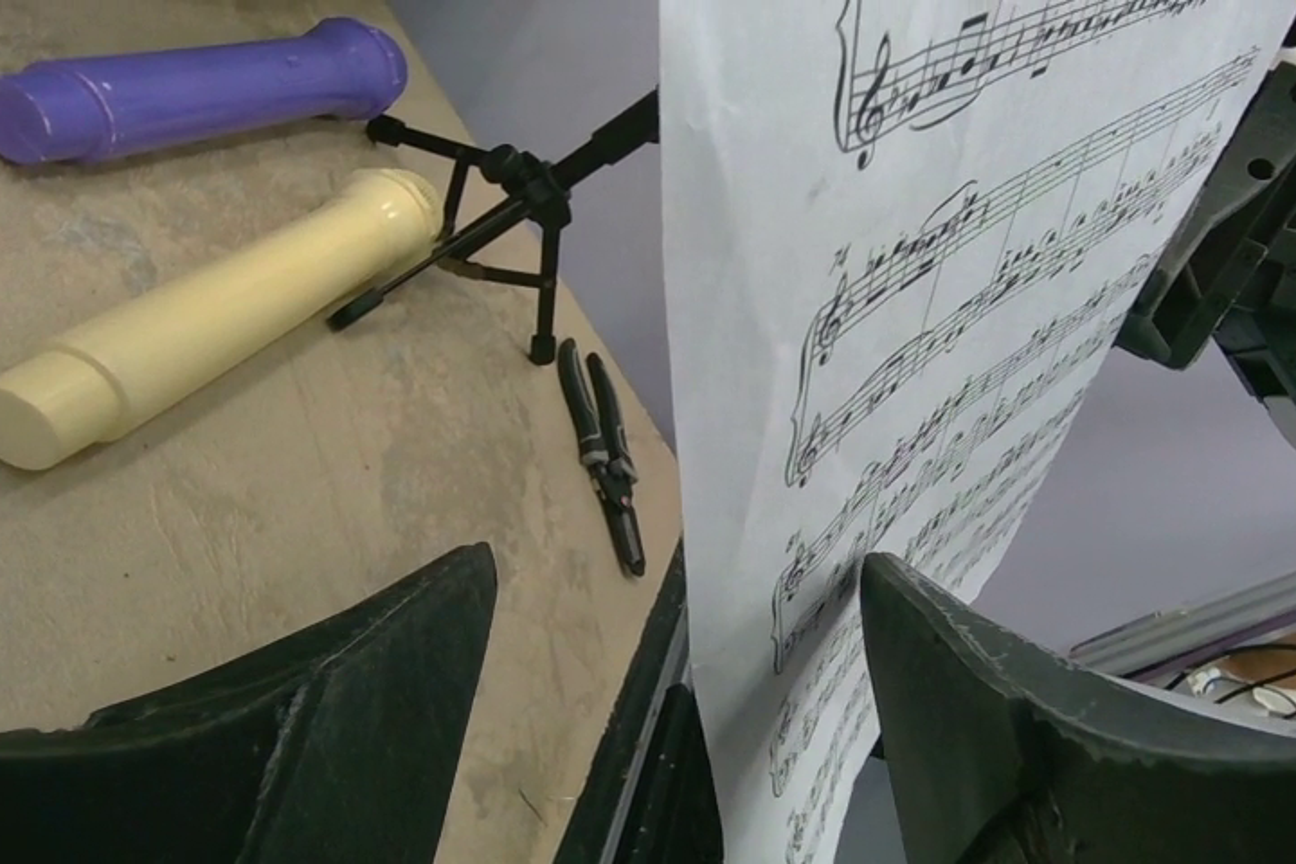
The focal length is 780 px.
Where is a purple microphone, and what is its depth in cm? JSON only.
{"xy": [90, 108], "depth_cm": 24.5}
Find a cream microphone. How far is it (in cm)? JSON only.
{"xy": [107, 377], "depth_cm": 20.9}
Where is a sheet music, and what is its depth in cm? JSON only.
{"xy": [940, 157], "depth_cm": 9.6}
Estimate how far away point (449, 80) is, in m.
0.61
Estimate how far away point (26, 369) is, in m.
0.20
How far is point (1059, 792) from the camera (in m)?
0.06
